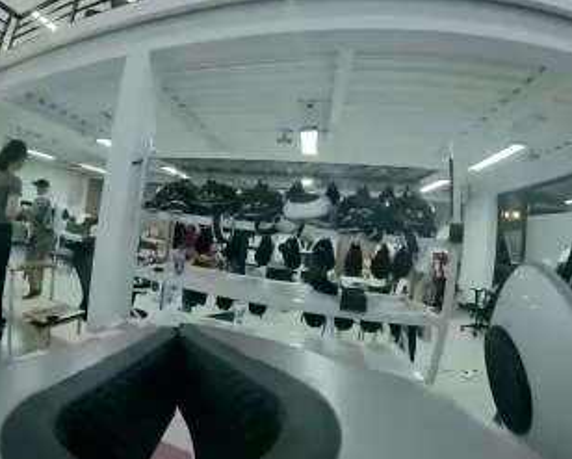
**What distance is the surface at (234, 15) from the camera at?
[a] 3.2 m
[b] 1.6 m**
[b] 1.6 m

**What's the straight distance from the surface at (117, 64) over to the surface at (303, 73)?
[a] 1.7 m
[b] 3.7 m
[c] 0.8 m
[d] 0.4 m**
[a] 1.7 m

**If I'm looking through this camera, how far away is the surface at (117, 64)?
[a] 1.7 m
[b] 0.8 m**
[a] 1.7 m

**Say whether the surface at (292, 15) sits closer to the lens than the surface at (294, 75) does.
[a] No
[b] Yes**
[b] Yes

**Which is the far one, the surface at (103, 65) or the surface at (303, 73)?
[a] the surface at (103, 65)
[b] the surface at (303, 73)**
[b] the surface at (303, 73)

